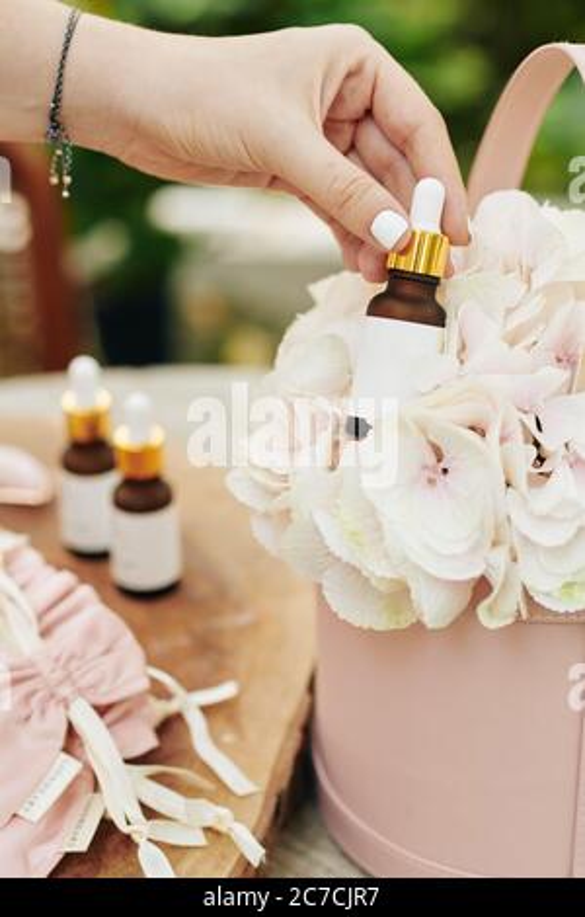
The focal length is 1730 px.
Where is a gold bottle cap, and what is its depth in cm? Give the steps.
Location: (424, 233)
Endpoints: (420, 274), (431, 178)
Span in pixels = √((431 − 420)² + (274 − 178)²) = 97 px
Real span ≈ 3.5 cm
Depth = focal length × real span ÷ span in pixels = 1730 × 3.5 ÷ 97 = 62.4 cm
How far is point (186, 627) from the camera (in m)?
0.777
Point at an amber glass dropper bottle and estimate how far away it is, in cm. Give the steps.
Location: (402, 313)
Endpoints: (361, 438), (441, 184)
Span in pixels = √((441 − 361)² + (438 − 184)²) = 266 px
Real span ≈ 9.5 cm
Depth = focal length × real span ÷ span in pixels = 1730 × 9.5 ÷ 266 = 61.8 cm
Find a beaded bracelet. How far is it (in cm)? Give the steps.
Location: (55, 118)
Endpoints: (63, 196), (73, 10)
Span in pixels = √((73 − 63)² + (196 − 10)²) = 186 px
Real span ≈ 7.7 cm
Depth = focal length × real span ÷ span in pixels = 1730 × 7.7 ÷ 186 = 71.6 cm
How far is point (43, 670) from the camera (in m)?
0.662
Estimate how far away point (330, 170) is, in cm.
65.2
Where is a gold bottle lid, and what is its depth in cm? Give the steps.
Location: (139, 441)
Endpoints: (137, 393), (141, 478)
Span in pixels = √((141 − 137)² + (478 − 393)²) = 85 px
Real span ≈ 3.8 cm
Depth = focal length × real span ÷ span in pixels = 1730 × 3.8 ÷ 85 = 77.3 cm
